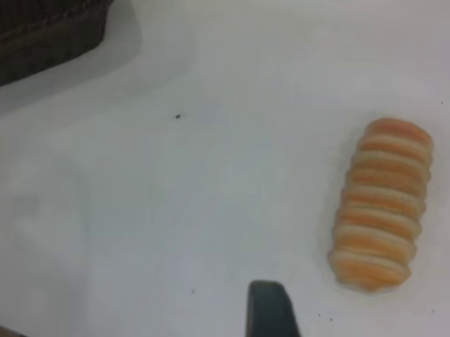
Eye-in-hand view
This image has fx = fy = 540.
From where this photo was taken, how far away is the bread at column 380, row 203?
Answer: 43.5 centimetres.
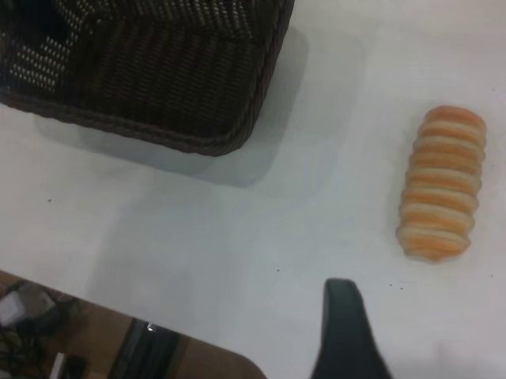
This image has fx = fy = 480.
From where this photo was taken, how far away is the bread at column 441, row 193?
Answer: 42.6 centimetres.
